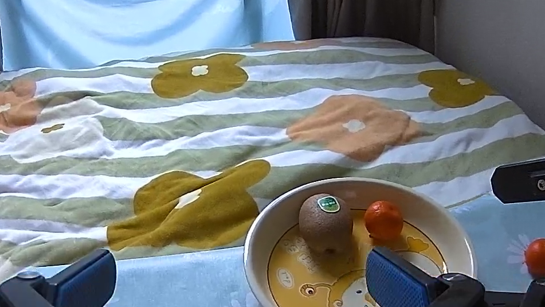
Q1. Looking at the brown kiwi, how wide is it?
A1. 48 millimeters

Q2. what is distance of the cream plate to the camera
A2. 336 millimeters

